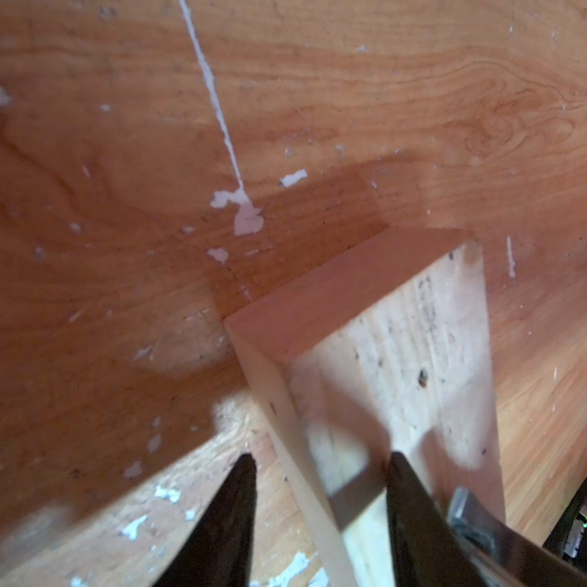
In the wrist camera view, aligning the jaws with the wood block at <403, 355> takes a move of twenty-three millimetres to the right and thirty millimetres up.
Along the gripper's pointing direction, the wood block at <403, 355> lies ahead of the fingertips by eleven millimetres.
